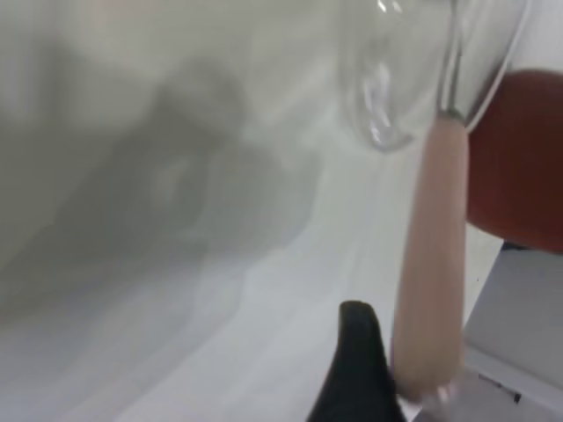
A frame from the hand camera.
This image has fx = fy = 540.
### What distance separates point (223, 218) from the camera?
5 inches.

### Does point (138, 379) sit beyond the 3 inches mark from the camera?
Yes.

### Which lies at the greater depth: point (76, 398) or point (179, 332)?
Point (179, 332).

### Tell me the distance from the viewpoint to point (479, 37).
10 inches.

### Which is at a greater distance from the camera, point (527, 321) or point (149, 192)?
Point (527, 321).

